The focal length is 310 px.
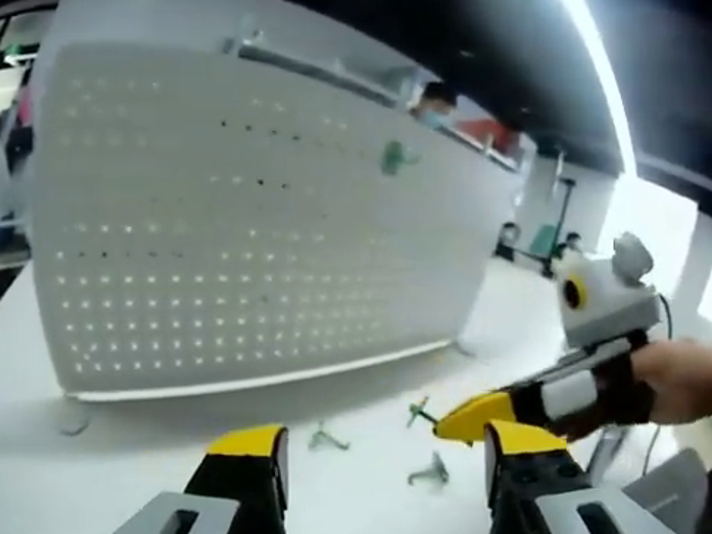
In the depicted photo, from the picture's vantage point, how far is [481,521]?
0.226 m

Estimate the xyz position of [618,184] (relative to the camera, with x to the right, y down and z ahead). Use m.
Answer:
(4.071, -1.370, 3.496)

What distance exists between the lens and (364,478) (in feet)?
0.904

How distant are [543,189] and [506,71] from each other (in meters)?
2.151

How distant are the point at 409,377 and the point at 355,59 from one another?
122.67 inches

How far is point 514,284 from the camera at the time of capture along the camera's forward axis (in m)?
1.340

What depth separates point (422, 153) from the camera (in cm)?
39.2

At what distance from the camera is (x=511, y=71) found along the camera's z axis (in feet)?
8.752

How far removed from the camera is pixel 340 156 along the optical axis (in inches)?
13.03

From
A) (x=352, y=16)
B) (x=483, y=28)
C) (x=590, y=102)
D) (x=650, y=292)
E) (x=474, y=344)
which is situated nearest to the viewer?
(x=650, y=292)

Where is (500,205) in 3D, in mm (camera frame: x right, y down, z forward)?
(274, -121, 545)

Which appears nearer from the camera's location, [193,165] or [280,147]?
[193,165]

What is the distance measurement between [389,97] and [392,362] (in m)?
2.716

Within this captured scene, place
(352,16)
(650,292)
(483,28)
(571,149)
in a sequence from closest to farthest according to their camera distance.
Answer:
(650,292) < (483,28) < (352,16) < (571,149)

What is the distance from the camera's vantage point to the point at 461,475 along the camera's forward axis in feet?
0.960

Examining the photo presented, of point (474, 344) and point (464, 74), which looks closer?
point (474, 344)

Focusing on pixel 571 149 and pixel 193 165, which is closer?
pixel 193 165

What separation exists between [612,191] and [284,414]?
5.392 m

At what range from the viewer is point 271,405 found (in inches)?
13.94

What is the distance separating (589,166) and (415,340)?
5250 mm

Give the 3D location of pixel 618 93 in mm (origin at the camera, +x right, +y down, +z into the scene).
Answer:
(2365, -1670, 1771)

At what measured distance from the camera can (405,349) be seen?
0.539 m

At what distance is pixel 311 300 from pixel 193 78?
0.934 feet
